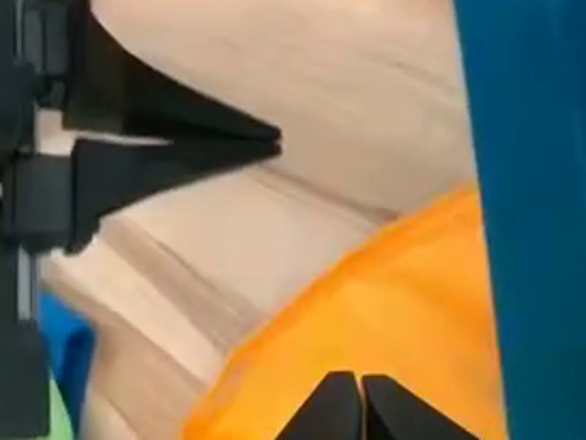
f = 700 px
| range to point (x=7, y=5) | 158 millimetres |
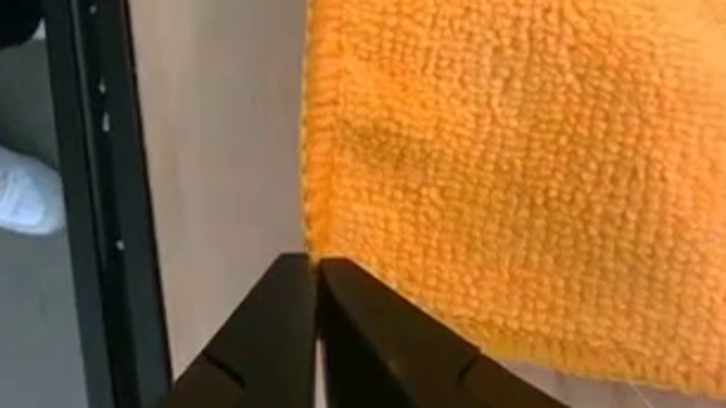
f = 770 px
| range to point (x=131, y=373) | 157 millimetres |
